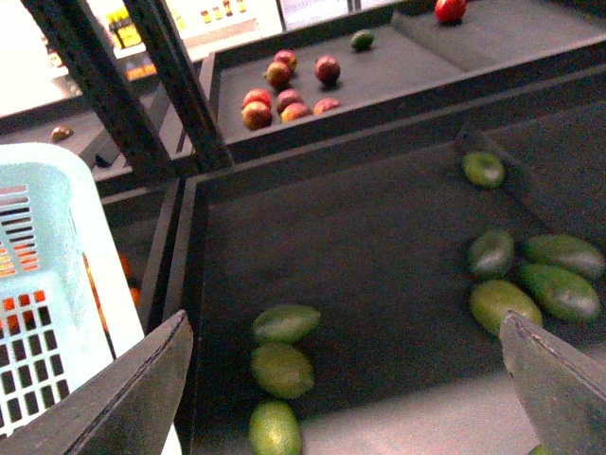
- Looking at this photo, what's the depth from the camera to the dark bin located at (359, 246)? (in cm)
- 63.6cm
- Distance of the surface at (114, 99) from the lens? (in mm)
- 704mm
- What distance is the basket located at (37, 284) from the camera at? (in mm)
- 377mm
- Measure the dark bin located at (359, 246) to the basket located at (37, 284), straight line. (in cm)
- 44.6cm
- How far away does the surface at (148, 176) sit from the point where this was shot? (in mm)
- 831mm
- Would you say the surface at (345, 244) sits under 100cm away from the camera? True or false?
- True
